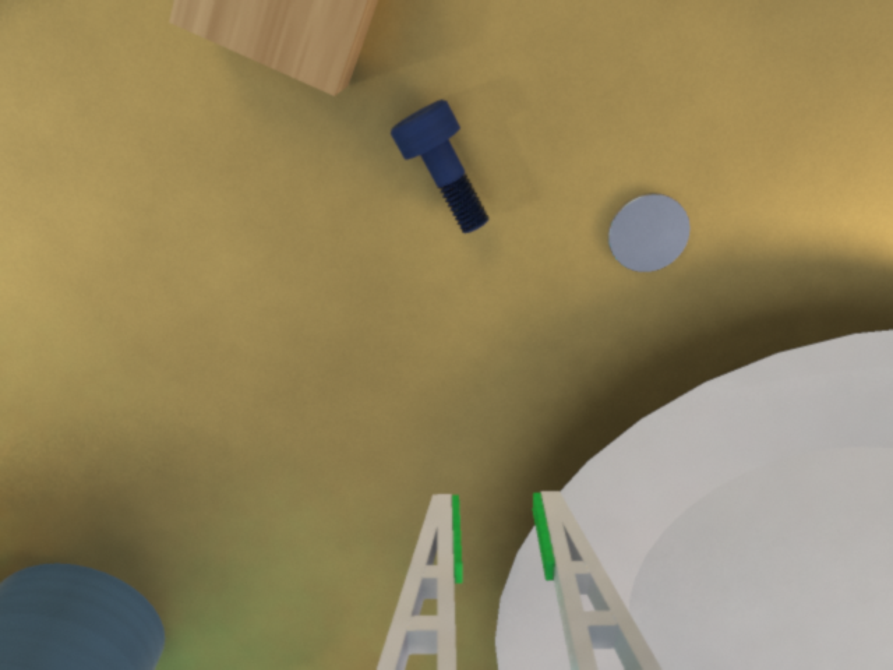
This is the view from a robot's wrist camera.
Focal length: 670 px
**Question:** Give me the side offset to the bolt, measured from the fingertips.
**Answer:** Looks like 1cm to the left.

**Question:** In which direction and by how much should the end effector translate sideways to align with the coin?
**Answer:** 4cm to the right.

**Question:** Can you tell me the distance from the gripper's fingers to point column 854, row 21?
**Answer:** Something like 14cm.

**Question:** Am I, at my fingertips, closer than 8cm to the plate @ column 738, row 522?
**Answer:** no

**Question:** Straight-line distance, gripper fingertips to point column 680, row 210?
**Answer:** About 9cm from point column 680, row 210.

